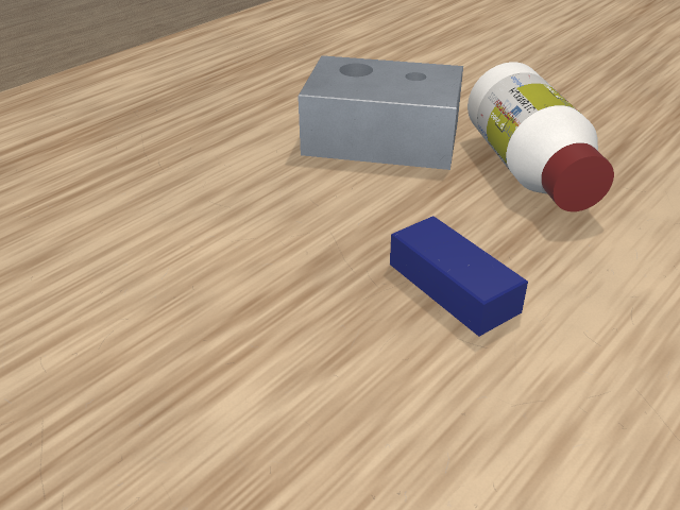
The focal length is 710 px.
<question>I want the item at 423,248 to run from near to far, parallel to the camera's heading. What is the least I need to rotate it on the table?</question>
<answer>~35°</answer>
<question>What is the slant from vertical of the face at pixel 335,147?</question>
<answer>~0°</answer>
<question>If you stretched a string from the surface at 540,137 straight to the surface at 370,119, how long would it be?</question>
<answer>~8.9 cm</answer>
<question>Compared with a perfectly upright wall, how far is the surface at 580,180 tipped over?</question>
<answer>~0°</answer>
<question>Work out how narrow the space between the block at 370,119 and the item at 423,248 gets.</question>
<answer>~7.2 cm</answer>
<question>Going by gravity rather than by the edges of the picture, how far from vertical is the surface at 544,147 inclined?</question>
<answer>~36°</answer>
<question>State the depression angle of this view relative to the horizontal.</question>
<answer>~37°</answer>
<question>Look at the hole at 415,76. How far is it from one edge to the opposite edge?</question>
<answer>~1.2 cm</answer>
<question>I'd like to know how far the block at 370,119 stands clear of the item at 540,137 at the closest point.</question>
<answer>~0.5 cm</answer>
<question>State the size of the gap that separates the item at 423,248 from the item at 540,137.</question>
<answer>~5.5 cm</answer>
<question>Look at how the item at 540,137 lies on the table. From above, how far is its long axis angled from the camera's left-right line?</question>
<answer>~78°</answer>
